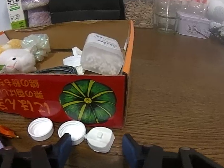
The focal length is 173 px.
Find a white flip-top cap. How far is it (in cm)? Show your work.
Location: (100, 139)
Edges: (87, 133), (112, 144)
Size in the image = sqrt((112 - 87)^2 + (144 - 133)^2) = 27 px
Actual size: about 2.9 cm
Distance = focal length * actual size / size in the image = 173 * 2.9 / 27 = 18.6 cm
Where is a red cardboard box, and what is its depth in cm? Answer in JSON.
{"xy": [32, 98], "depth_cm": 18.5}
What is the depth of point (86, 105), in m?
0.175
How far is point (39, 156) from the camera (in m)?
0.081
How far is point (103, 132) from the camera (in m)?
0.179
